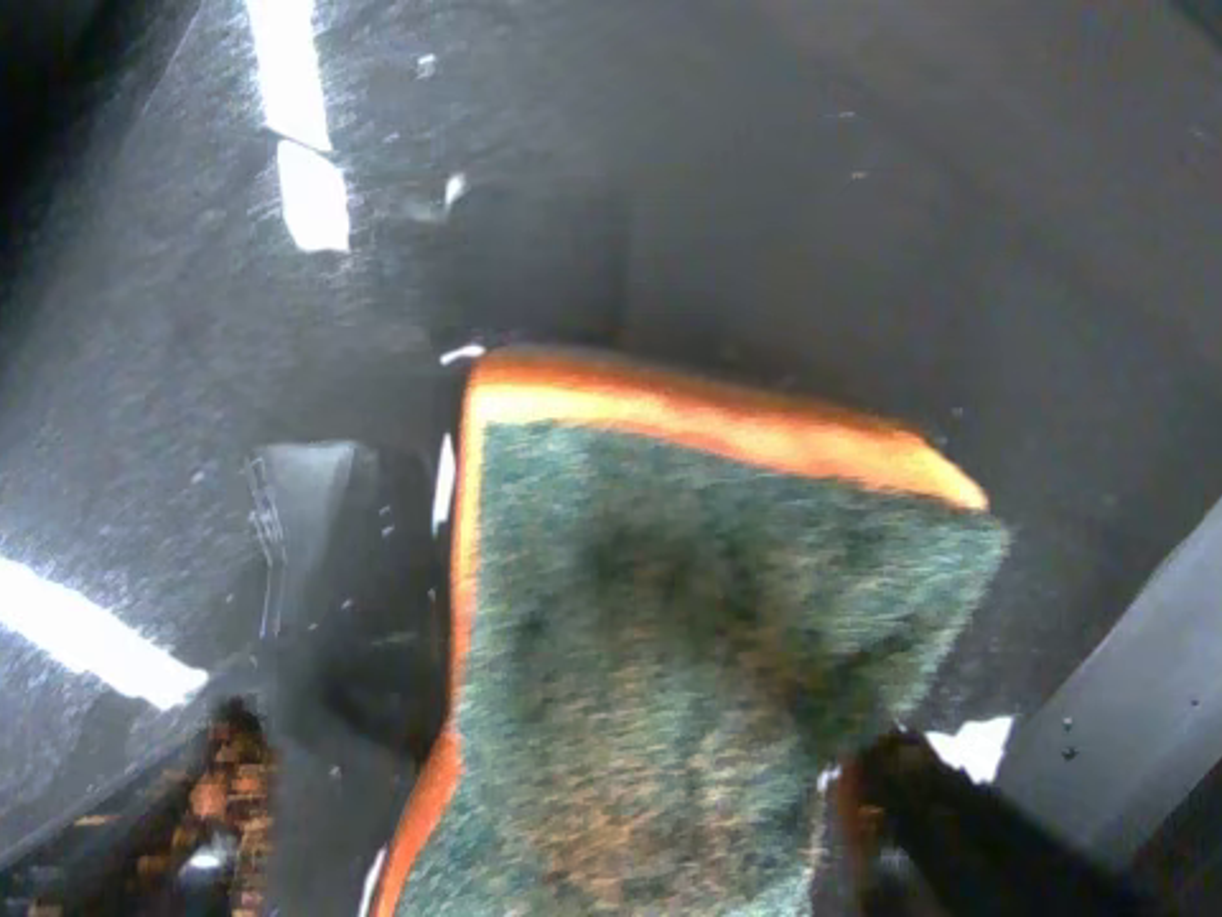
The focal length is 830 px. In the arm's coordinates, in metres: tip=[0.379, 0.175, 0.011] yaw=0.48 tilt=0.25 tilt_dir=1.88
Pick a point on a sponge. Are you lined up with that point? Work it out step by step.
Sponge: pixel (731, 548)
Spot straight below the gripper: (545, 753)
Offset right in the image ≈ 0.018 m
Offset up in the image ≈ 0.028 m
Image right, in the arm's axes = (cos(yaw), sin(yaw)) = (cos(0.48), sin(0.48)) = (0.887, 0.462)
Image up, in the arm's axes = (-sin(yaw), cos(yaw)) = (-0.462, 0.887)
Move = offset right · image right + offset up · image up = 0.018 · (0.887, 0.462) + 0.028 · (-0.462, 0.887) = (0.003, 0.033) m
New position = tip + move = (0.379, 0.175) + (0.003, 0.033) = (0.382, 0.208) m
Length of the move = √(0.003² + 0.033²) = 0.033 m
Lined up (within 0.02 m)? 0.033 ≥ 0.02, so no
